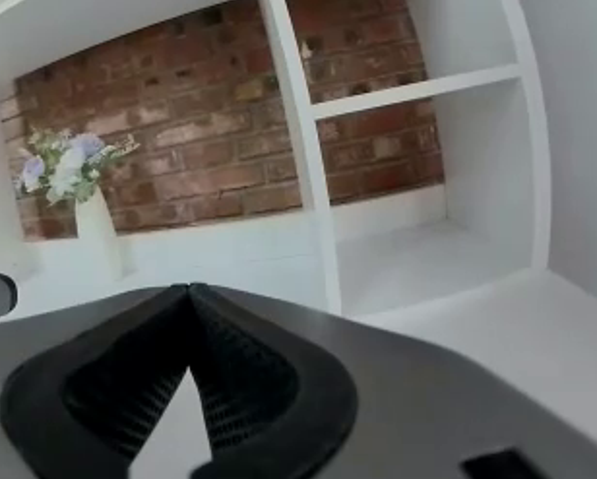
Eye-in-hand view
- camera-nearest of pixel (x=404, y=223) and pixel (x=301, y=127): pixel (x=301, y=127)
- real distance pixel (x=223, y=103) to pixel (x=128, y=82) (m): 0.23
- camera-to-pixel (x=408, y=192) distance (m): 0.57
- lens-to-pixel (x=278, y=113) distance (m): 0.57
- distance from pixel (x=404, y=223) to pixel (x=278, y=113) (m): 0.33
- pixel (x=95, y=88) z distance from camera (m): 0.50
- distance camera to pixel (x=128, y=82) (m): 0.51
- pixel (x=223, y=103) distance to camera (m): 0.55
